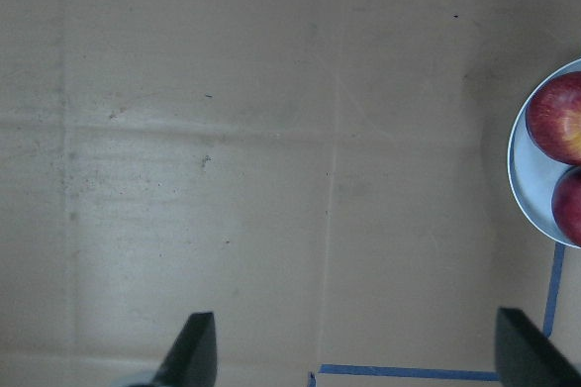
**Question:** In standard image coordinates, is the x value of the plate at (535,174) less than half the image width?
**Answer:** No.

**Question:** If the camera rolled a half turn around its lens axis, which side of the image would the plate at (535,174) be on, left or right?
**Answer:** Left.

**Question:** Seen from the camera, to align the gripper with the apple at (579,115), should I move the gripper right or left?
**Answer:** Right.

